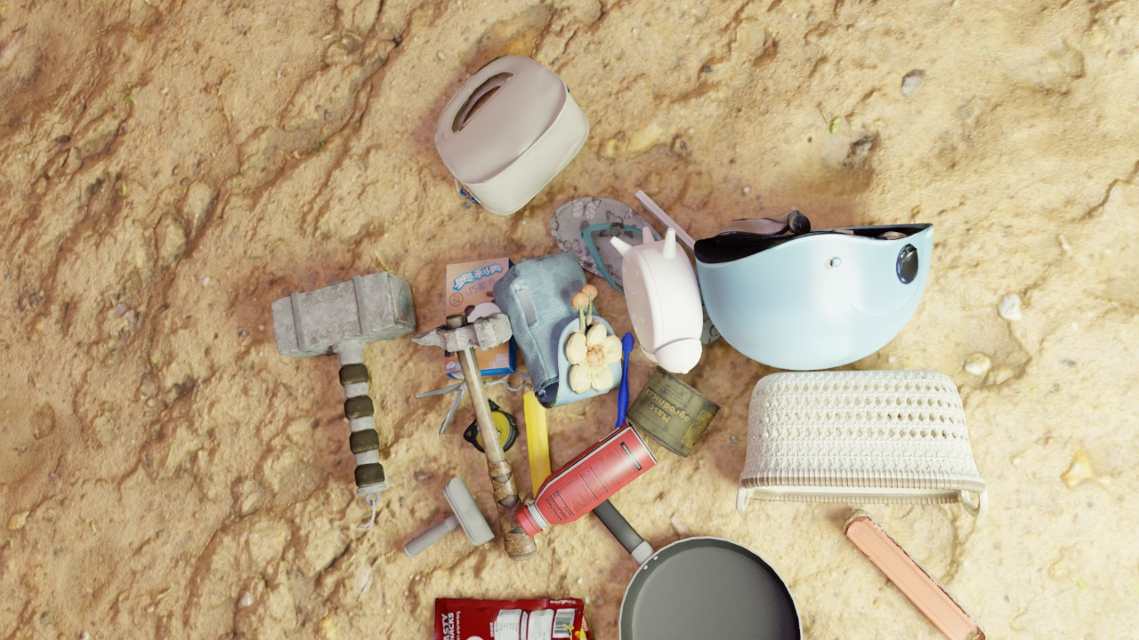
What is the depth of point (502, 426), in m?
1.025
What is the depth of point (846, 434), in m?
0.804
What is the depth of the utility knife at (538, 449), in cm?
102.6
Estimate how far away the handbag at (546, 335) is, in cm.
98.9
